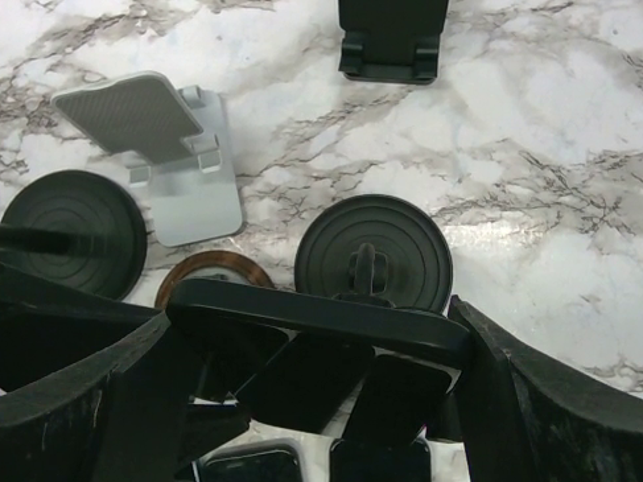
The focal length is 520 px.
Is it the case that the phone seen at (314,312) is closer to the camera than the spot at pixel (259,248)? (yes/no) yes
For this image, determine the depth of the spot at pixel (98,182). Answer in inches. 15 in, roughly.
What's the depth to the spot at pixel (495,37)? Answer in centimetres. That's 38 cm.
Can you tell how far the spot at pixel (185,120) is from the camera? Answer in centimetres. Somewhere near 32 cm.
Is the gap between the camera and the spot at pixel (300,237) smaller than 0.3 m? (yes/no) no
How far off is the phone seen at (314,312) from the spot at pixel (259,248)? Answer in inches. 11 in
